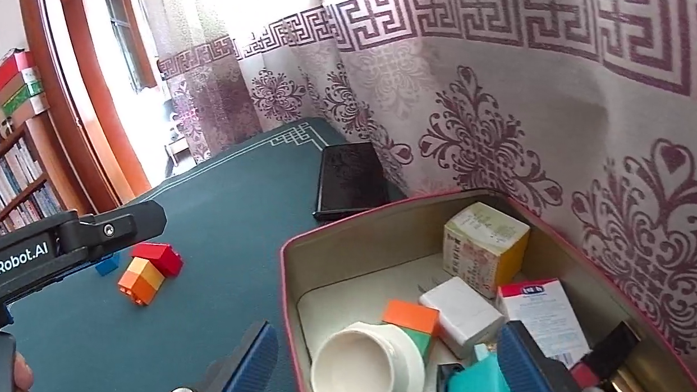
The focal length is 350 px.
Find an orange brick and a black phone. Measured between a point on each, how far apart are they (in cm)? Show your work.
Orange brick: pixel (413, 316), depth ≈ 20.5 cm
Black phone: pixel (351, 177), depth ≈ 39.3 cm
Offset in the image plane ≈ 12.9 cm
Depth offset = 39.3 - 20.5 = 18.8 cm
Total distance = √(offset in the image plane² + depth offset²) = √(12.9² + 18.8²) = 22.8 cm
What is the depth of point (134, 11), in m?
2.824
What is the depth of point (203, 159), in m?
0.738
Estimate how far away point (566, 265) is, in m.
0.217
